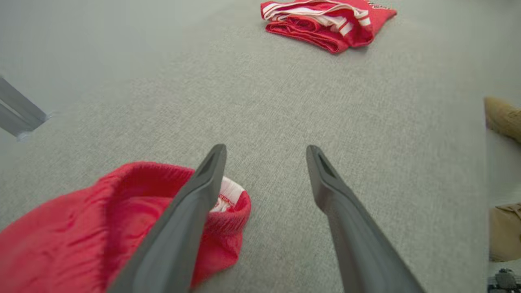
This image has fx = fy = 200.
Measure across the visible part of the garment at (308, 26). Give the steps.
Actual span ~ 17.3 cm
Edge pixels: (266, 26), (381, 26)
Apparent span = 381 - 266 = 115 px
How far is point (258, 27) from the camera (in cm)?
32.7
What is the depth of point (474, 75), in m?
0.249
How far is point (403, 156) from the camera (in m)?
0.176
